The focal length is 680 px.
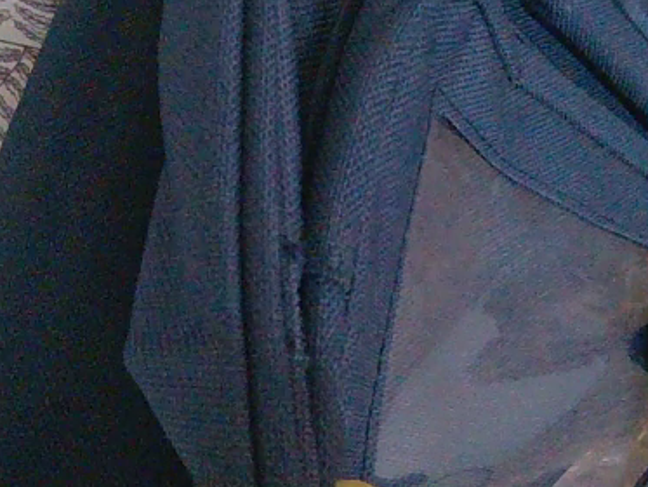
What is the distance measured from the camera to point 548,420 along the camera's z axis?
0.17 metres

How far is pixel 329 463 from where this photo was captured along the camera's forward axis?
0.09 metres

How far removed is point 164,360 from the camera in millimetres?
85

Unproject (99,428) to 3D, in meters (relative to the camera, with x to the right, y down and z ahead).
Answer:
(-0.040, 0.033, 0.118)

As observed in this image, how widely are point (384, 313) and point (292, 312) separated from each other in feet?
0.14

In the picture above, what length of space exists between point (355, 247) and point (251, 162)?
0.02 m

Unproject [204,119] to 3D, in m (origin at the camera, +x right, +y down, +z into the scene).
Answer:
(-0.016, -0.016, 0.090)

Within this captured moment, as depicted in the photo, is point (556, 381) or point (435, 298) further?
point (556, 381)

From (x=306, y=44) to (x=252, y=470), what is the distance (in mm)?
66

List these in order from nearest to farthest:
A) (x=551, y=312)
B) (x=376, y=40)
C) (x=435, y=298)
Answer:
(x=376, y=40) → (x=435, y=298) → (x=551, y=312)

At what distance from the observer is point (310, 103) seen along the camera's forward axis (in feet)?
0.34

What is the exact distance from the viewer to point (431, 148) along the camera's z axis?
13.8cm

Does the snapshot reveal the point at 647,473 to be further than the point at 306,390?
Yes

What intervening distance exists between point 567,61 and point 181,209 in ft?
0.40

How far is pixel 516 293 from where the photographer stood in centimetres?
16.1

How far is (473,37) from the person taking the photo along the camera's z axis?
14.0cm

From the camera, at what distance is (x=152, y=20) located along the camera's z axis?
12.4 cm

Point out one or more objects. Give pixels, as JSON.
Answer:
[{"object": "clear window pocket", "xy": [518, 359]}]
